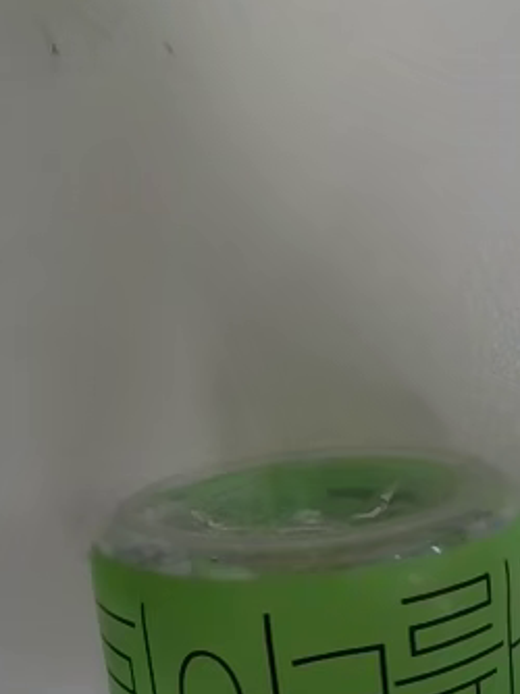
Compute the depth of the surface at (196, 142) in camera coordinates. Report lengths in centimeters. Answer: Approx. 14.8 cm.
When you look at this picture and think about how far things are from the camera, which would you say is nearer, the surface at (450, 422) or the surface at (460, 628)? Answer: The surface at (460, 628).
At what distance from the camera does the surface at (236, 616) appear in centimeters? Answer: Approx. 8.9 cm.
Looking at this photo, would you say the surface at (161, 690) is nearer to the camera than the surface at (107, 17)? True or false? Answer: True.
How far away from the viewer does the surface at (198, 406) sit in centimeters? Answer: Approx. 15.2 cm.
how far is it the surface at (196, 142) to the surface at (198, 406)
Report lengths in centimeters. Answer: Approx. 4.7 cm.
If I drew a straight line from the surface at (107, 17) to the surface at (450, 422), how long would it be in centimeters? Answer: Approx. 9.3 cm.
